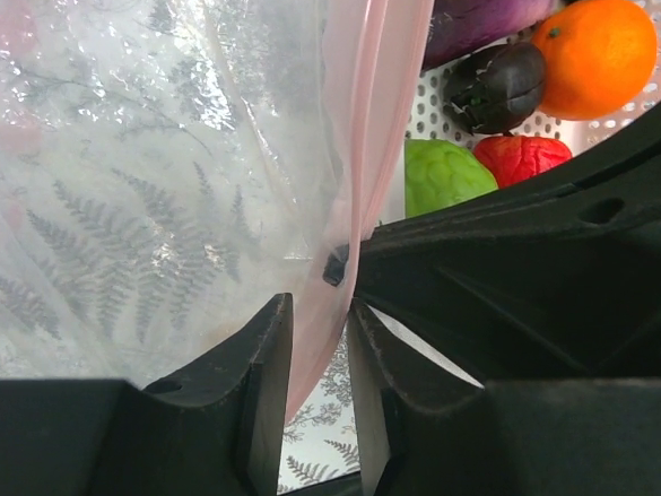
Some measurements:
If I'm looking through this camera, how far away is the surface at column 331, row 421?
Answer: Maybe 31.8 cm.
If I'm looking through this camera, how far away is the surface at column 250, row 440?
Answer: Maybe 7.3 cm.
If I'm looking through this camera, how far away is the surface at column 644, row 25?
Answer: Maybe 26.9 cm.
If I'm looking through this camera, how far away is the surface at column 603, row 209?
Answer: Maybe 10.4 cm.
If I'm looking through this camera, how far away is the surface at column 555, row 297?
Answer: Maybe 11.8 cm.
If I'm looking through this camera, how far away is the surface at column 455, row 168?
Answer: Maybe 24.0 cm.
